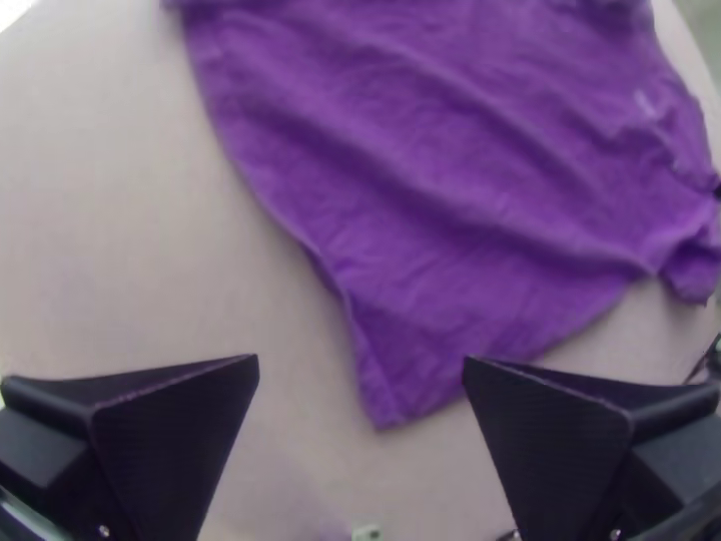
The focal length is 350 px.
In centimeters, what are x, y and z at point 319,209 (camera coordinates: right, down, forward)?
(-2.6, -3.9, 21.8)

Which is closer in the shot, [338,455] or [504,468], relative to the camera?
[504,468]

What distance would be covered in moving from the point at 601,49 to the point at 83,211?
0.535 m

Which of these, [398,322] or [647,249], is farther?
[647,249]

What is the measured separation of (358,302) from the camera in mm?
220

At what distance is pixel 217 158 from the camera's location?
0.704ft

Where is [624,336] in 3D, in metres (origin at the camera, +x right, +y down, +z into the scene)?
(0.273, 0.066, 0.276)

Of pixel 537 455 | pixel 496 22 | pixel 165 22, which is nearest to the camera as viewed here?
pixel 537 455

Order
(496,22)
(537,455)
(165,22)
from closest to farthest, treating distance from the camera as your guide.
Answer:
(537,455), (165,22), (496,22)

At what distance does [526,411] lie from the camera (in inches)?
2.80

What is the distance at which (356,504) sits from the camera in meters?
0.238

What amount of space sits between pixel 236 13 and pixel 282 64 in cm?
7.0

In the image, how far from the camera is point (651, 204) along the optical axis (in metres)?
0.273

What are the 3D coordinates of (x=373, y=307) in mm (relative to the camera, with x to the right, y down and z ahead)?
(8, 23, 221)

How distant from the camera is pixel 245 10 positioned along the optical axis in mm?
204

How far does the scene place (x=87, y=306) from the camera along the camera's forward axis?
0.201m

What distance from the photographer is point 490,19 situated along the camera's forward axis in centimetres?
23.8

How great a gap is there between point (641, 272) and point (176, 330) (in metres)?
0.411

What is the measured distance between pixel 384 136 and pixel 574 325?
21.2 centimetres

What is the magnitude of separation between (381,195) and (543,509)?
0.654 ft

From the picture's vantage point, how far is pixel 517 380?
7.6cm

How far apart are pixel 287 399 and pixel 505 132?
0.841 feet

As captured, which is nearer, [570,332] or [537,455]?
[537,455]
